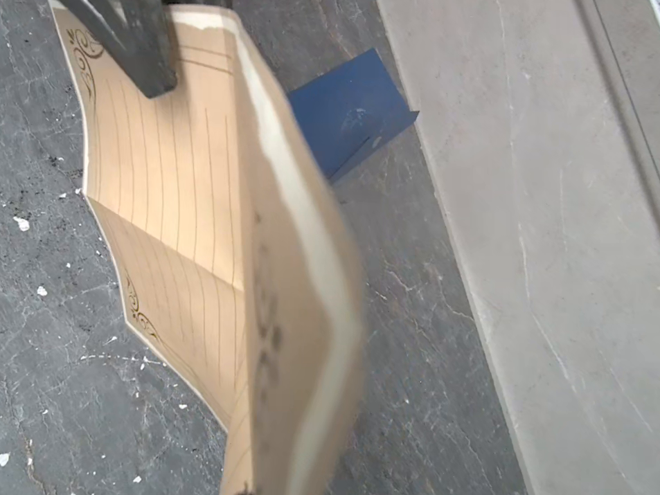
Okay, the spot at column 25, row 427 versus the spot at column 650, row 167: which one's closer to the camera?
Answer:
the spot at column 25, row 427
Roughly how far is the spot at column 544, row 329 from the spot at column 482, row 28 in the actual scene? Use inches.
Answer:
14.3 in
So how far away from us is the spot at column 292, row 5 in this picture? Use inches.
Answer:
22.8 in
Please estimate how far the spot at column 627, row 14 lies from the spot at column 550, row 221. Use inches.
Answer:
8.3 in
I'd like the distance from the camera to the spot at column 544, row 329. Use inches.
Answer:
24.7 in
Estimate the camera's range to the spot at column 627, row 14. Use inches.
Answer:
20.6 in
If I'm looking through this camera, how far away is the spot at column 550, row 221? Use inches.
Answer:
23.7 in
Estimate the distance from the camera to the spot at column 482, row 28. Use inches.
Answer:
24.5 in
